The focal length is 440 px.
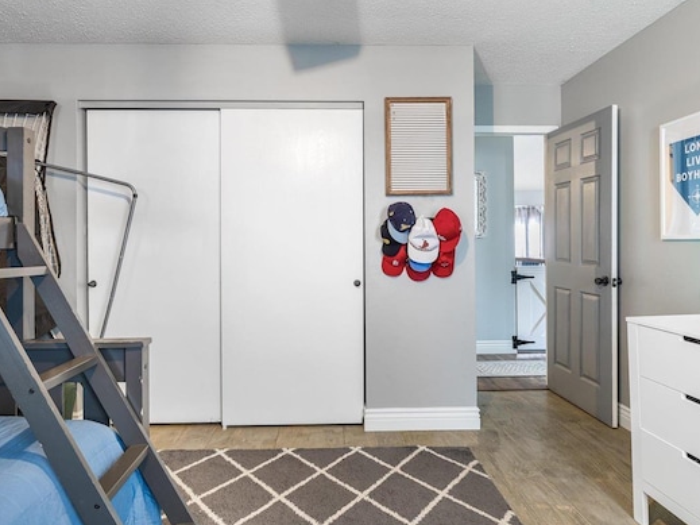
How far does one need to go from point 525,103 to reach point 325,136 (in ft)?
5.64

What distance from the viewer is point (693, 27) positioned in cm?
231

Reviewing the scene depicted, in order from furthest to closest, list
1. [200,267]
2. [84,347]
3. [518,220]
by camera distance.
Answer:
[518,220] → [200,267] → [84,347]

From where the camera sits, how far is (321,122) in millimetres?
2808

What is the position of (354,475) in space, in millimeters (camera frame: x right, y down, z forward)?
(17, 1064, 2231)

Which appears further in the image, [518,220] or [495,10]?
[518,220]

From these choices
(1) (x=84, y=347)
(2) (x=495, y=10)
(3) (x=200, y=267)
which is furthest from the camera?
(3) (x=200, y=267)

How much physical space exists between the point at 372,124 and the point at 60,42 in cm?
204

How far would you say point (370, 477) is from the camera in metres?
2.22

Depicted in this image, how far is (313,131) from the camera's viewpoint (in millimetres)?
2807

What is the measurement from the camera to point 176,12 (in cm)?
234

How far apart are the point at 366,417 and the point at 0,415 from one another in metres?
1.91

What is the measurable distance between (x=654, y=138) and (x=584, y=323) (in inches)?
49.6

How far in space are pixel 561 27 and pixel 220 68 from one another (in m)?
2.06

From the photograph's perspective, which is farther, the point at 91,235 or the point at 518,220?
the point at 518,220

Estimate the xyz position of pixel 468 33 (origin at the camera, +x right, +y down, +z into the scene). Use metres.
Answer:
(0.70, -1.37, 2.63)

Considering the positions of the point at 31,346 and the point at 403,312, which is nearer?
the point at 31,346

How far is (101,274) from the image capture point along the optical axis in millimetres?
2780

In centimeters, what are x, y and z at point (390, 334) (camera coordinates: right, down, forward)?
(25, 46, 284)

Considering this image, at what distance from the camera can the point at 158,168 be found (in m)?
2.80

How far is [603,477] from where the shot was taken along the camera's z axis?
2.25 metres

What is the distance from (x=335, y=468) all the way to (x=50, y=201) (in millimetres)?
2375

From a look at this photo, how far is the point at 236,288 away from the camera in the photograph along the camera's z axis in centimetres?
280
